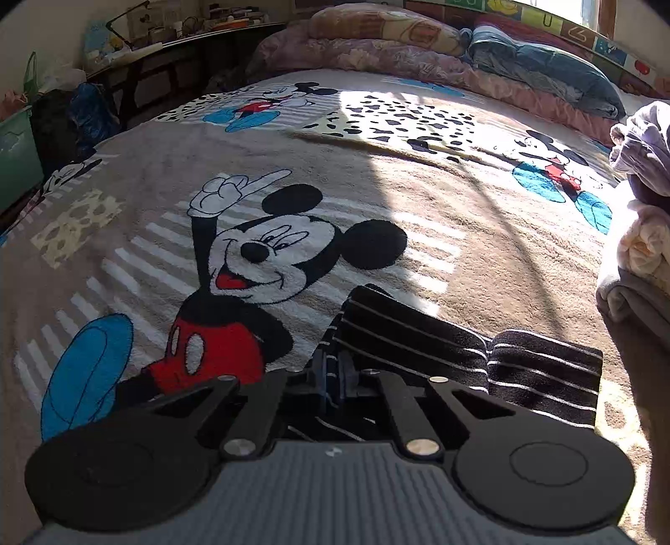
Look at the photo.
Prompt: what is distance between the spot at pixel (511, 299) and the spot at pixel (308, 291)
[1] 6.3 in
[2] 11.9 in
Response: 1

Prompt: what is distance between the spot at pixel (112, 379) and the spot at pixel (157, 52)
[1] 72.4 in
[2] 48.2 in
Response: 2

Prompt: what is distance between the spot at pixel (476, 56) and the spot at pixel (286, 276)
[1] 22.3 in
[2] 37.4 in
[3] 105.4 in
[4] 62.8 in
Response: 2

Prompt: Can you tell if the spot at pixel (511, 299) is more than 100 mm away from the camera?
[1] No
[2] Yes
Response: 2

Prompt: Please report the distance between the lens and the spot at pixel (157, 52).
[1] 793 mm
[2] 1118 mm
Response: 1

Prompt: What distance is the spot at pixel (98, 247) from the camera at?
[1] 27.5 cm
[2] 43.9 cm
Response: 1

